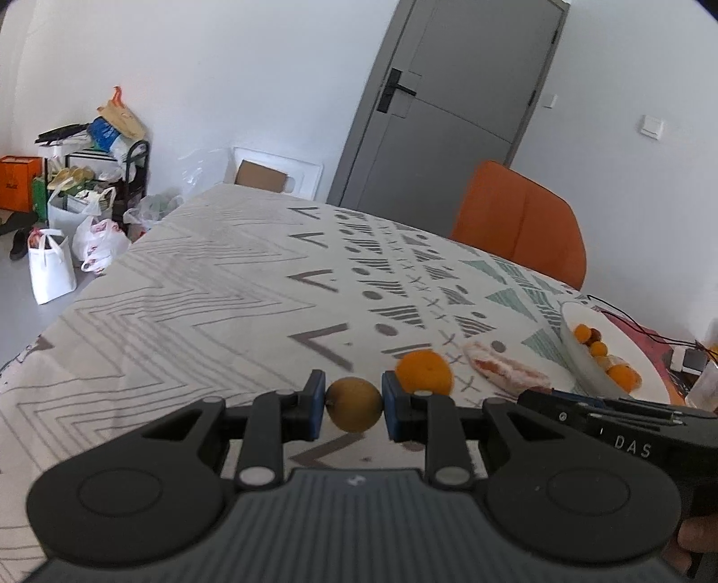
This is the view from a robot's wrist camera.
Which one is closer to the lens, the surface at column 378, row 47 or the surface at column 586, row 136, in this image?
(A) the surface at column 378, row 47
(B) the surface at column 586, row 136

(B) the surface at column 586, row 136

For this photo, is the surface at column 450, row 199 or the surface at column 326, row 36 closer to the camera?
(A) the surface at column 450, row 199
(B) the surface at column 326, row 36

(B) the surface at column 326, row 36

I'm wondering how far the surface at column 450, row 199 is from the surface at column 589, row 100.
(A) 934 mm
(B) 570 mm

(A) 934 mm

